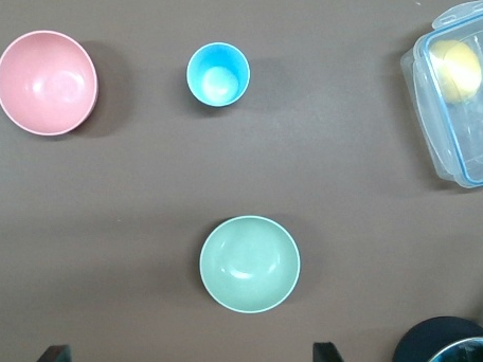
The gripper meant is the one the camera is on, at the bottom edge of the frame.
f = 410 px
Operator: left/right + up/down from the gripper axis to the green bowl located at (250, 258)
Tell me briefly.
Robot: Go 0.059 m right and 0.078 m down.
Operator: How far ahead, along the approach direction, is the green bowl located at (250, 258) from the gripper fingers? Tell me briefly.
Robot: Roughly 0.433 m ahead of the tips.
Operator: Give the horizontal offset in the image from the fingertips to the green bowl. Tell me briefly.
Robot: 0.059 m right, approximately.
